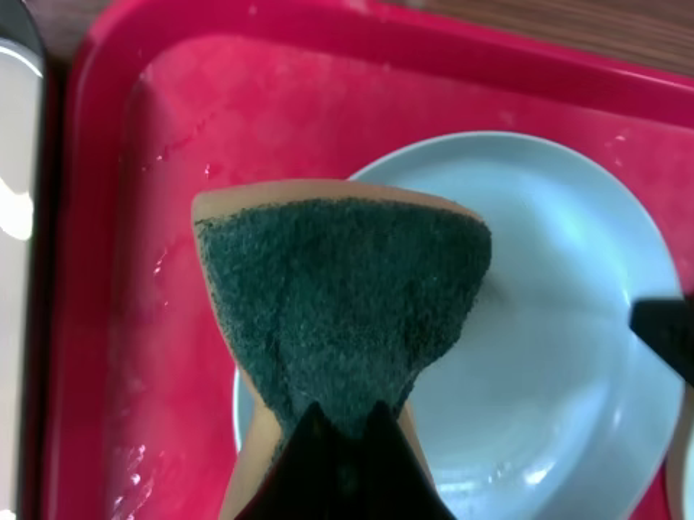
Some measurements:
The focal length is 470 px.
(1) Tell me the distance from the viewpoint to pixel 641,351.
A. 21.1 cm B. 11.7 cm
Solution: A
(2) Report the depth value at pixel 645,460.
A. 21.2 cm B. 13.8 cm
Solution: A
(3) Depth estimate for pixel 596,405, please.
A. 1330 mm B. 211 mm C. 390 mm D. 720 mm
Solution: B
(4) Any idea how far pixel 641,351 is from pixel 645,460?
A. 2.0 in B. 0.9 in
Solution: A
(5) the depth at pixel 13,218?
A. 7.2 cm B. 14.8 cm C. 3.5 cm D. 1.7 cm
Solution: B
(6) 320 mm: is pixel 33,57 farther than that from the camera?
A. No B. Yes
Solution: A
